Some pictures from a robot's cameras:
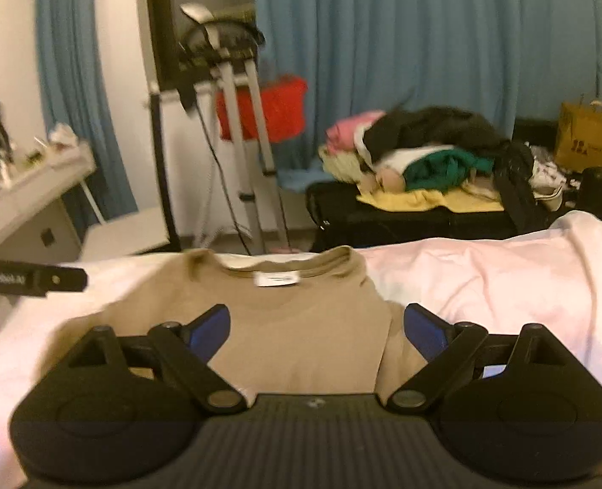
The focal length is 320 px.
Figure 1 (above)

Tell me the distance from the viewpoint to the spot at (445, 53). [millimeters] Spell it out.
nine hundred seventy-eight millimetres
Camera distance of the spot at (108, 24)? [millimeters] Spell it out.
one thousand one hundred eighty-eight millimetres
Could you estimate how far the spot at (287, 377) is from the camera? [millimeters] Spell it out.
two hundred forty-nine millimetres
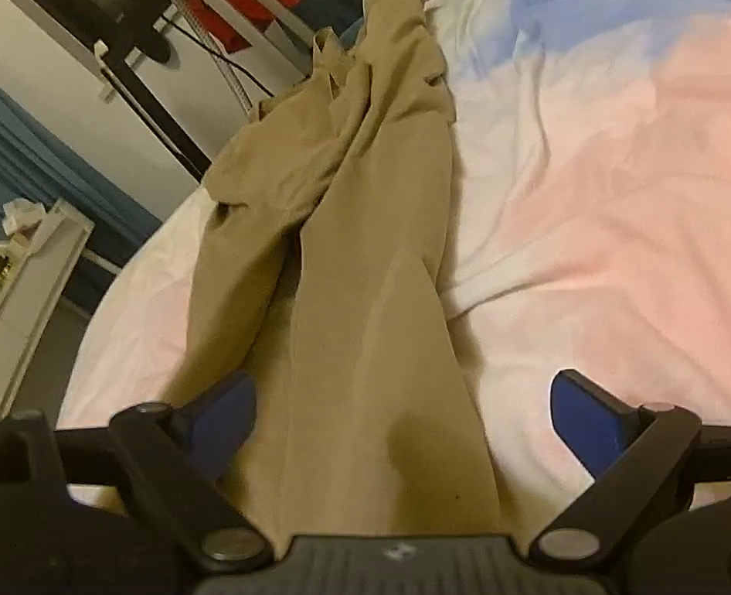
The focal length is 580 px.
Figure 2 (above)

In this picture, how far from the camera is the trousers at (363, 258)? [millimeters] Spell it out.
three hundred fifteen millimetres
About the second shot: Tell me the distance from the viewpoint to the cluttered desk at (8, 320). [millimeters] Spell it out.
one thousand three hundred thirty-one millimetres
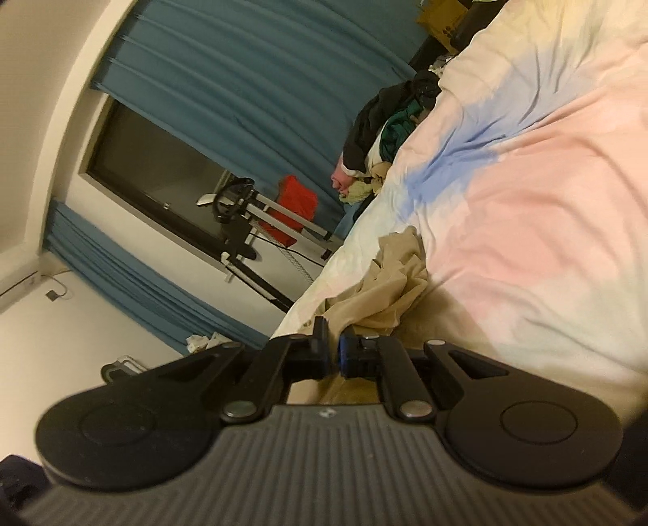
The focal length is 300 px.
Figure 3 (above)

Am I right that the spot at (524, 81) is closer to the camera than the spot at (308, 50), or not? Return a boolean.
true
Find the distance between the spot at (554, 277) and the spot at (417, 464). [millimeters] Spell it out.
two hundred twenty-one millimetres
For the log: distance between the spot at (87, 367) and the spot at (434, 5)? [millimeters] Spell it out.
two thousand nine hundred twenty-five millimetres
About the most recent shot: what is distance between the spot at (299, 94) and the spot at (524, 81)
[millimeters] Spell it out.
one thousand three hundred fifty-five millimetres
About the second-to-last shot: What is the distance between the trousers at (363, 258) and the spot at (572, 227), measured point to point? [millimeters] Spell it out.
one hundred twenty millimetres
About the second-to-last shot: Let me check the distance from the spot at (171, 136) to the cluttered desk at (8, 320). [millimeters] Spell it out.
six hundred ninety-eight millimetres
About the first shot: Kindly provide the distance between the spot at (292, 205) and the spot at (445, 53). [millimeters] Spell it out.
eight hundred seventy-seven millimetres
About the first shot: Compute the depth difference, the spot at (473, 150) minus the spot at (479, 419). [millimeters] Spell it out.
seven hundred fifty-one millimetres
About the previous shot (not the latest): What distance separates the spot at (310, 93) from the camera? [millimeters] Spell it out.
four hundred eighty-five millimetres
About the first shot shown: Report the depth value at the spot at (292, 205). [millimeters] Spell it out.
one thousand two hundred one millimetres
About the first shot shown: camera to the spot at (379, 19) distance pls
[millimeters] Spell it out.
nine hundred sixty-nine millimetres
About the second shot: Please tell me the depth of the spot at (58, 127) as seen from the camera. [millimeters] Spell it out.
one thousand eight hundred seventeen millimetres
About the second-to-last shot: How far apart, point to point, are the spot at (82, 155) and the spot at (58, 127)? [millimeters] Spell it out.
one hundred forty-three millimetres
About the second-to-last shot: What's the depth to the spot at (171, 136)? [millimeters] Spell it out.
one thousand one hundred seventy-nine millimetres
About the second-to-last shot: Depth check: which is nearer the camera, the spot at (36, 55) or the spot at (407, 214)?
the spot at (407, 214)
